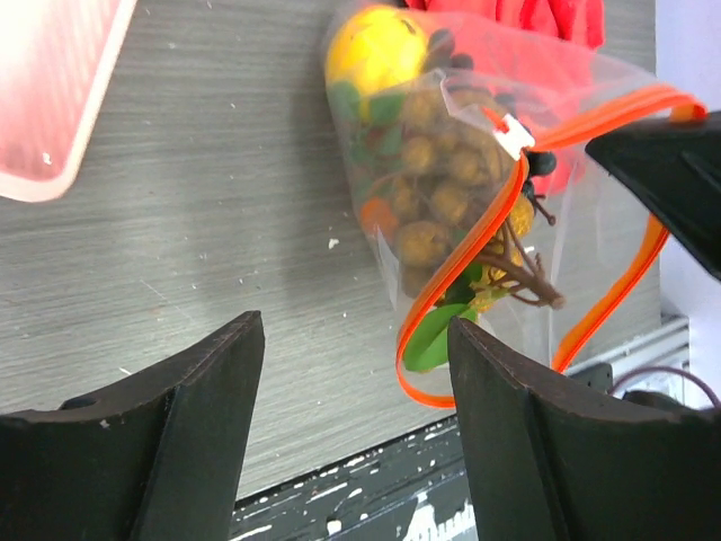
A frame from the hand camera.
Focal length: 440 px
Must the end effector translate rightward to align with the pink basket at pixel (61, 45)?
nope
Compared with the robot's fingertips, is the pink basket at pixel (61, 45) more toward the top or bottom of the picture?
top
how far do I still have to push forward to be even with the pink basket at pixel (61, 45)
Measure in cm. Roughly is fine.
~20 centimeters
